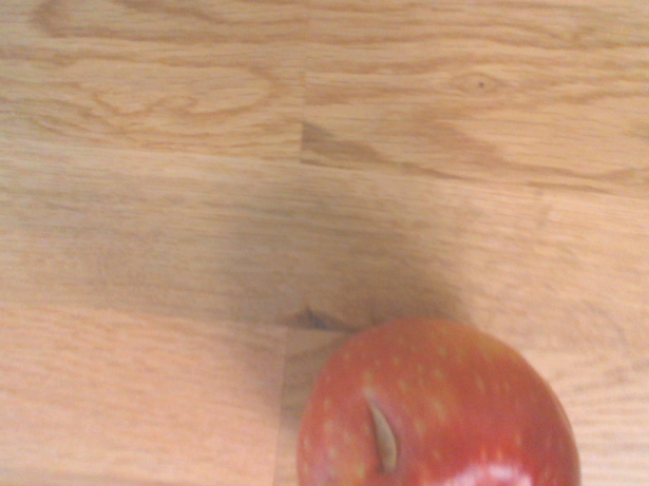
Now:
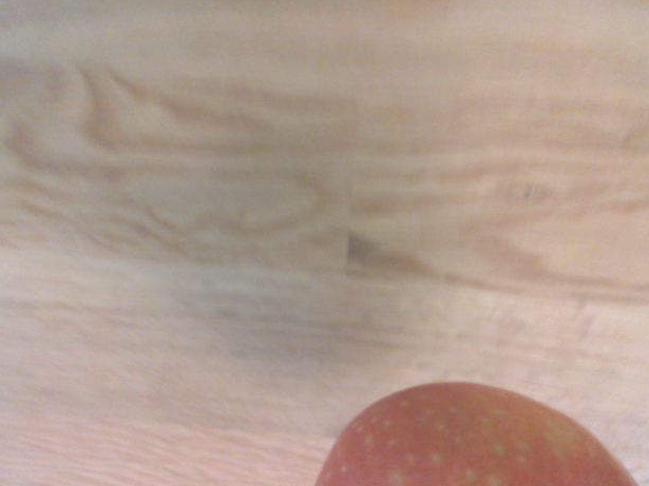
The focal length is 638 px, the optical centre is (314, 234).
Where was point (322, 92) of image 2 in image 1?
out of view
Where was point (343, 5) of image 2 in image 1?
out of view
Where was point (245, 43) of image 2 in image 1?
out of view
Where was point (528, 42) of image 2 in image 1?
out of view
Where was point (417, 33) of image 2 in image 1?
out of view
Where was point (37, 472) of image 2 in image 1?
out of view
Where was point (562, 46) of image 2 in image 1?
out of view
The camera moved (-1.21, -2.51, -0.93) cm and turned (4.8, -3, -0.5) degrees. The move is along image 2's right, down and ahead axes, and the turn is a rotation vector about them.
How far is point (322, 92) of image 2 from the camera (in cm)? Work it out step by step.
Match in image 1: out of view, so can't triangulate
Depth by eye ≈ 20.0 cm
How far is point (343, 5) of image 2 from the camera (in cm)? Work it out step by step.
Match in image 1: out of view, so can't triangulate
Depth by eye ≈ 18.1 cm
